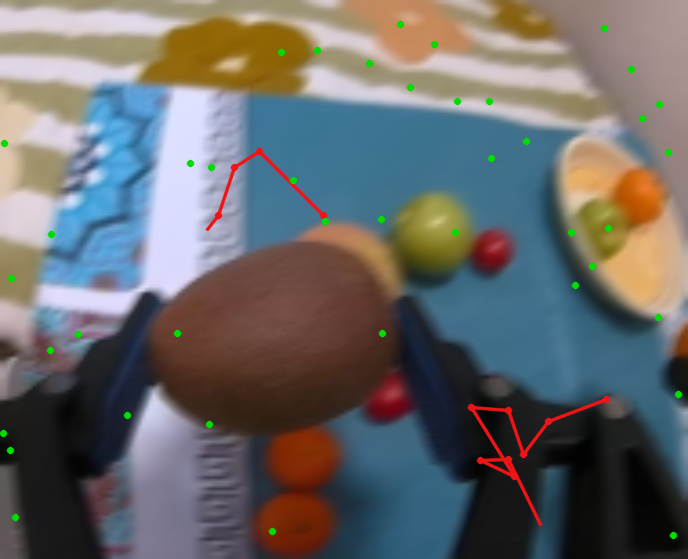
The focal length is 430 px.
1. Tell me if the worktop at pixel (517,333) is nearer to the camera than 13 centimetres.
No.
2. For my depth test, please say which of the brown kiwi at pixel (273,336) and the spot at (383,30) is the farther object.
spot at (383,30)
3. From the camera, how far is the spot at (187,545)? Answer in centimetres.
18.8
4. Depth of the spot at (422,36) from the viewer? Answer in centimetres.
74.0
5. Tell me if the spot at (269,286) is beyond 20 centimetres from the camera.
No.
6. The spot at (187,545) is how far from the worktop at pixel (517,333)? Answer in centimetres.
25.4
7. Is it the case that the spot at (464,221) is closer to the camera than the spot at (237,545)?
No.
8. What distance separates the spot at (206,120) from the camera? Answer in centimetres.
29.9
